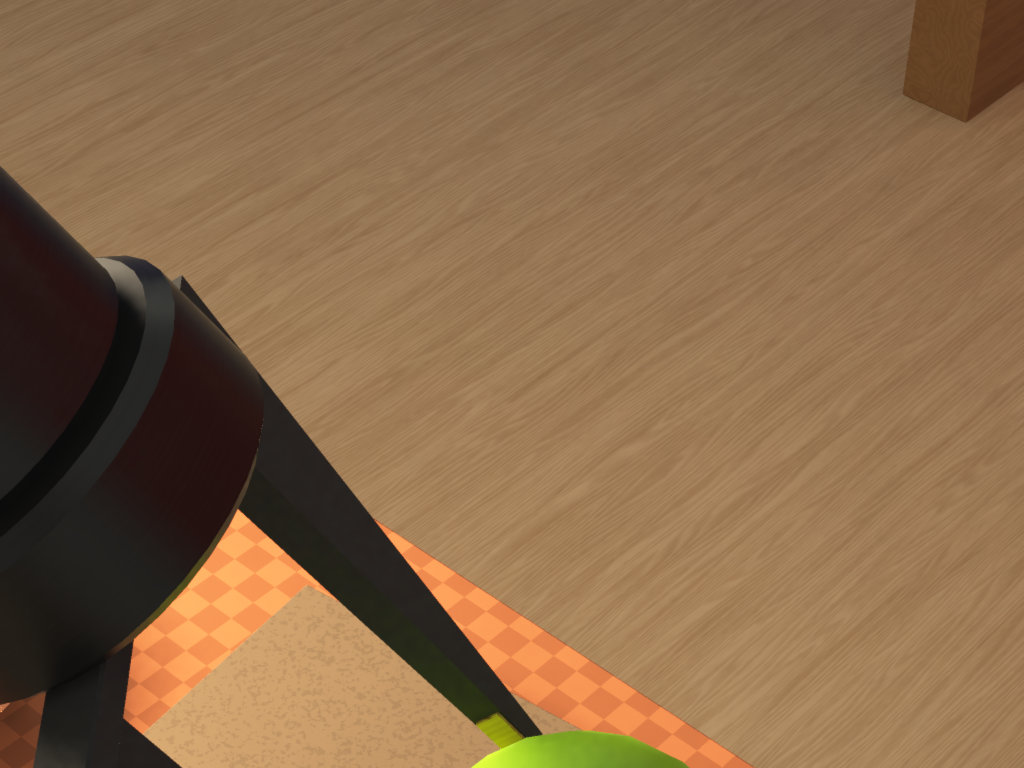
camera proximity pixel (276, 754) vs pixel (298, 359):
Pixel (276, 754)
camera proximity pixel (271, 373) vs pixel (233, 677):
Pixel (233, 677)
camera proximity pixel (439, 734) vs pixel (847, 158):
Pixel (439, 734)
